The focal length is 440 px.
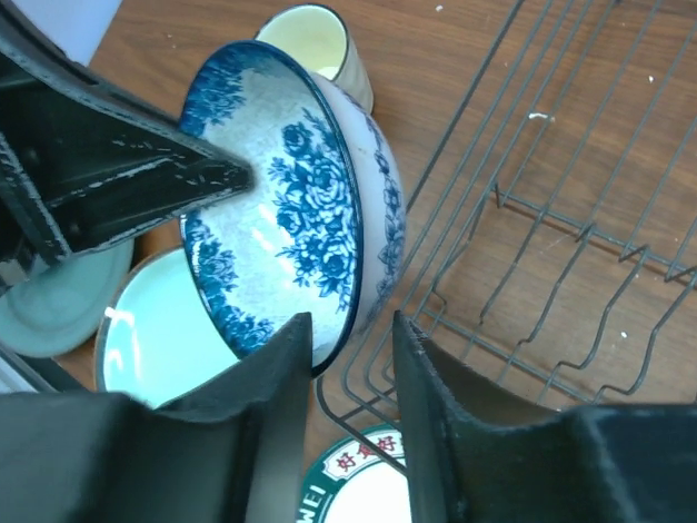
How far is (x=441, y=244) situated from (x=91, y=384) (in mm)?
384

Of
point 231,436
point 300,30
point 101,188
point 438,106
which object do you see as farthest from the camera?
point 438,106

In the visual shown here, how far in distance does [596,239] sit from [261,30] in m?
0.312

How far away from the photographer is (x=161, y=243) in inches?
18.11

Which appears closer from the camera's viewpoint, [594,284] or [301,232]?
[301,232]

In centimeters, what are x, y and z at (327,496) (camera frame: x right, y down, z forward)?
(-1.6, 18.3, 33.5)

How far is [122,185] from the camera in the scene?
0.578 ft

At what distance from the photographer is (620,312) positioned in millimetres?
315

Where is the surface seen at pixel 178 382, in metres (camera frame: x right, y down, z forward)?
(-0.155, 0.110, 0.398)

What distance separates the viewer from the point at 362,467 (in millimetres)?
332

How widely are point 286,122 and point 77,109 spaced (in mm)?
74

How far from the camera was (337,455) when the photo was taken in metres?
0.333

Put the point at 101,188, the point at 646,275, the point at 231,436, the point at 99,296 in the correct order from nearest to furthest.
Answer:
the point at 231,436 → the point at 101,188 → the point at 646,275 → the point at 99,296

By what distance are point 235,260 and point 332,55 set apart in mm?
258

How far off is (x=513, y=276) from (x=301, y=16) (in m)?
0.268

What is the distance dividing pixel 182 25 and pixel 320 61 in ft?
0.725

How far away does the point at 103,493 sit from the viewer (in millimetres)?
33

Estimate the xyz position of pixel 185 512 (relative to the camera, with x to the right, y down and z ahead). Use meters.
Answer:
(-0.018, 0.028, 0.048)

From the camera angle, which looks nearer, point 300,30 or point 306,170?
point 306,170

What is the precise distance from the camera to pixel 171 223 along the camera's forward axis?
46.1 cm

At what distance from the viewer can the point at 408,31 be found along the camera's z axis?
1.348 ft

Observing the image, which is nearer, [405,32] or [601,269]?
[601,269]

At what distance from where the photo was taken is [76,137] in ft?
0.527
